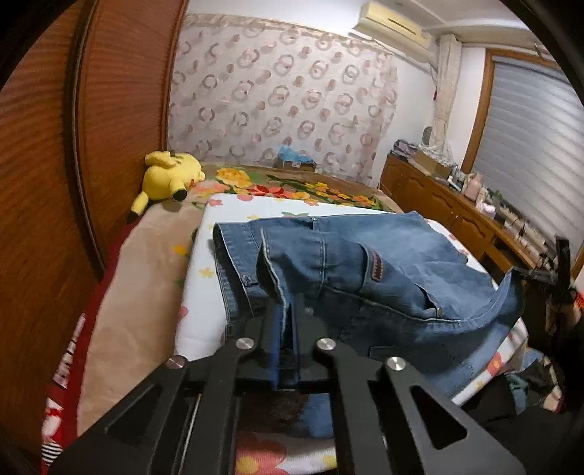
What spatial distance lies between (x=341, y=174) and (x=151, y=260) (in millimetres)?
2095

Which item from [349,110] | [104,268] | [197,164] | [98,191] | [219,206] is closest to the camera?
[219,206]

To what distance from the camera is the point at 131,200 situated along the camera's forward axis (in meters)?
0.76

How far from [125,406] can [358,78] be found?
2.46 meters

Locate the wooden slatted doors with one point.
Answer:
[43, 183]

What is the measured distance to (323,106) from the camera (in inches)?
73.10

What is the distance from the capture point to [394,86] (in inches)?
68.03

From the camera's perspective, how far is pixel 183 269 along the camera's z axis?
1.851 ft

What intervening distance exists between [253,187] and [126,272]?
0.85 meters

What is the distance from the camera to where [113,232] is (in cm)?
63.9

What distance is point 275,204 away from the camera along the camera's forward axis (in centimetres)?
45.4

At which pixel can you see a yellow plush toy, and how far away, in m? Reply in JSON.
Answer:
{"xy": [167, 175], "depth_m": 0.802}

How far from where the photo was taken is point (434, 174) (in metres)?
1.65

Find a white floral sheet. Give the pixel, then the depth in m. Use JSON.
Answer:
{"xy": [204, 292], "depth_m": 0.248}

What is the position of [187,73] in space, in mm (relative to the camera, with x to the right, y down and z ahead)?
(-879, -1537, 1456)

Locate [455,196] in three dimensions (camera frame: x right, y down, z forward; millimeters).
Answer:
(1363, -400, 1421)

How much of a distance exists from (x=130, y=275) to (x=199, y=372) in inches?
22.96

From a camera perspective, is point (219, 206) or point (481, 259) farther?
point (481, 259)

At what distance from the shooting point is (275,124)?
191.0 centimetres

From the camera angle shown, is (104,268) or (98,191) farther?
(104,268)
